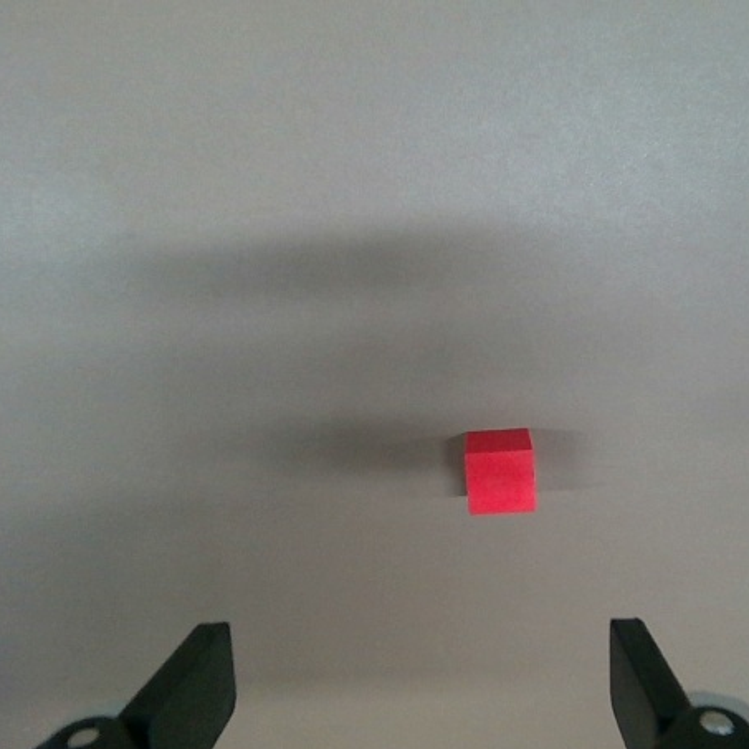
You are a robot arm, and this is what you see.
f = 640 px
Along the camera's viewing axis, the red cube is 32.9 centimetres out.
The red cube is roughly 3.6 centimetres across.
